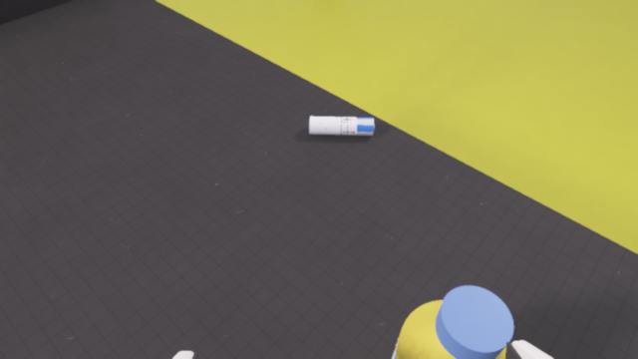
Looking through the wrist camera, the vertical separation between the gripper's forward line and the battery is two inches up.
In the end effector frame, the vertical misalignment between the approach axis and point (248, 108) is two inches up.
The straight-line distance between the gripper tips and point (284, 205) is ten inches.
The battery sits seventeen inches from the camera.
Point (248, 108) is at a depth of nineteen inches.
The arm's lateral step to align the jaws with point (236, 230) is three inches to the left.
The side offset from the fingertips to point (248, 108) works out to three inches to the left.
